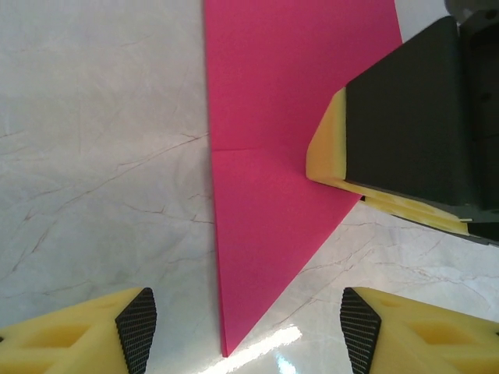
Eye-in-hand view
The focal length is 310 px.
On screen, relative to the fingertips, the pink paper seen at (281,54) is higher.
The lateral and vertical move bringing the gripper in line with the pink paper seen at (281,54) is 2.0cm to the right and 6.4cm up.
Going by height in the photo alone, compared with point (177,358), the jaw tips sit higher.
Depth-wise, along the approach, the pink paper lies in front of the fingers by 12.1cm.
